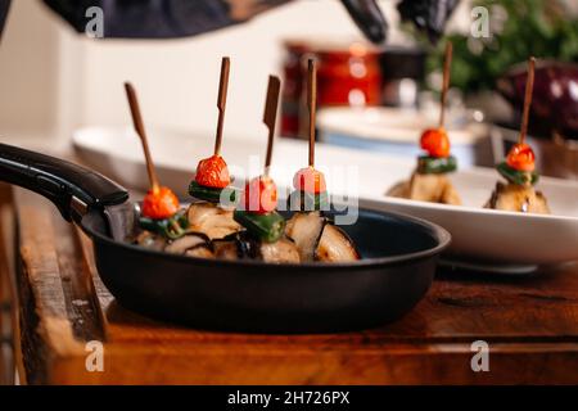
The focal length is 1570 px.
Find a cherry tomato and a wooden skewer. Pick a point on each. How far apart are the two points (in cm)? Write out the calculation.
Cherry tomato: at (260, 195), depth ≈ 94.0 cm
Wooden skewer: at (141, 135), depth ≈ 92.0 cm
Offset across the image ≈ 7.7 cm
Depth offset = 94.0 - 92.0 = 2.0 cm
Total distance = √(offset across the image² + depth offset²) = √(7.7² + 2.0²) = 8.0 cm
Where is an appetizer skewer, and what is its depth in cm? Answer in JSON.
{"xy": [314, 203], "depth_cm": 98.7}
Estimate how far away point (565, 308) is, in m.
1.019
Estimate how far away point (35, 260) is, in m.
1.088
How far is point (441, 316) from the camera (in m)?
0.979
